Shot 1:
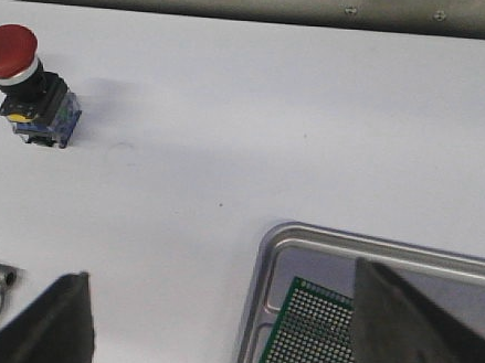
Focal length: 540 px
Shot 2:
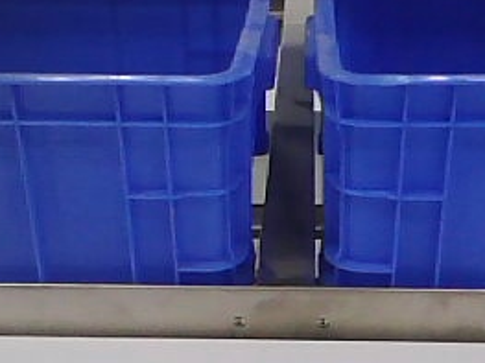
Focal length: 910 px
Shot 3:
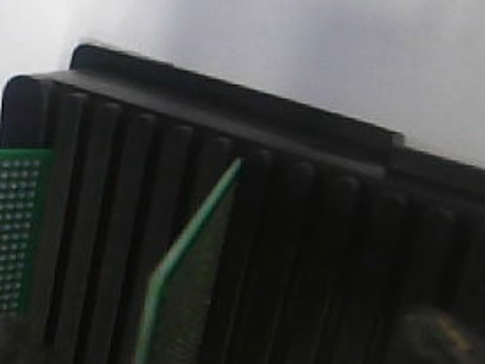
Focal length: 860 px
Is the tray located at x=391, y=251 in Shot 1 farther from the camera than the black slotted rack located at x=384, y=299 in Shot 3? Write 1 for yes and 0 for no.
1
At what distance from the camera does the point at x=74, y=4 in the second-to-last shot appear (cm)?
84.5 cm.
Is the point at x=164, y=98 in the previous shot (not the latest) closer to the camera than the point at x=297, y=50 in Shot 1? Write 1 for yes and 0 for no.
0
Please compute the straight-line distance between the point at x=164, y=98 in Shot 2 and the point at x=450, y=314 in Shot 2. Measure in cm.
23.4 cm.
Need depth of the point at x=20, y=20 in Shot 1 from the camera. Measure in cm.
41.8 cm.
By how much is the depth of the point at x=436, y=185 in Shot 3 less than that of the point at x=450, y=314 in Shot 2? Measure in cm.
42.4 cm.
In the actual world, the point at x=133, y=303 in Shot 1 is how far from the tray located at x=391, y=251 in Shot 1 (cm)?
13.6 cm.
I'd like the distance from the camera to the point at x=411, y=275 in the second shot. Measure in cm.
60.0 cm.
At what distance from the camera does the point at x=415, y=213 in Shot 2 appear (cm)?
57.9 cm.
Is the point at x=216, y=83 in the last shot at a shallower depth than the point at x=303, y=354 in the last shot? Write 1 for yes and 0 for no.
0
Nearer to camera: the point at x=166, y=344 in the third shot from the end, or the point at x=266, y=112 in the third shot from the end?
The point at x=166, y=344 in the third shot from the end.
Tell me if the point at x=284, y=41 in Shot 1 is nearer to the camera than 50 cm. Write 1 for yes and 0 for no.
1
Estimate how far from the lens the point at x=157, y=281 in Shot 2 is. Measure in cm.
61.3 cm.
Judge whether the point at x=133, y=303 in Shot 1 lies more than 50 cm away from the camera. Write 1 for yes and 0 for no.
0
